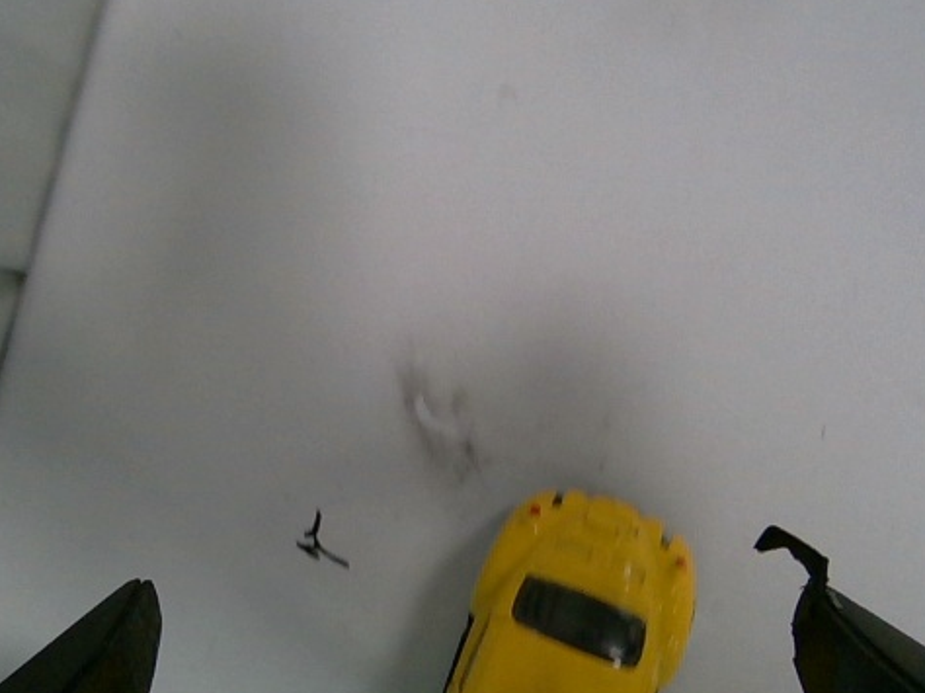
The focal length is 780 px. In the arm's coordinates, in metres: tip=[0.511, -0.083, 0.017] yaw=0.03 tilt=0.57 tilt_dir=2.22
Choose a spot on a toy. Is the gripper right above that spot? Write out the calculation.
Toy: pixel (551, 688)
Spot straight below the gripper: (540, 499)
Gap right in the image: about 0.006 m
Gap up in the image: about -0.034 m
Image right, in the arm's axes = (cos(yaw), sin(yaw)) = (cos(0.03), sin(0.03)) = (1.000, 0.030)
Image up, in the arm's axes = (-sin(yaw), cos(yaw)) = (-0.030, 1.000)
Move = gap right * image right + gap up * image up = 0.006 * (1.000, 0.030) + (-0.034) * (-0.030, 1.000) = (0.007, -0.034) m
New position = tip + move = (0.511, -0.083) + (0.007, -0.034) = (0.518, -0.117) m
Distance to move = sqrt(0.007^2 + (-0.034)^2) = 0.035 m
Lined up (within 0.02 m)? 0.035 >= 0.02, so no
